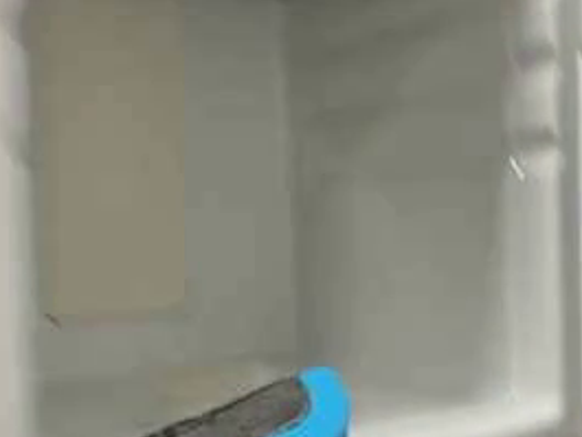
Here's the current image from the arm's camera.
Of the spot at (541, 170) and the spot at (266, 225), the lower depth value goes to the spot at (541, 170).
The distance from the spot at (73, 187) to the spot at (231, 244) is 11.2 centimetres.
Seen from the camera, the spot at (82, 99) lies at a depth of 65.3 centimetres.
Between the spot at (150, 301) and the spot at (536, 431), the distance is 28.7 centimetres.
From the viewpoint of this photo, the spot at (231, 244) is 68.4 centimetres away.
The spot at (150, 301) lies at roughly 67.1 centimetres from the camera.
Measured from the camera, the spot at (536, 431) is 49.3 centimetres away.
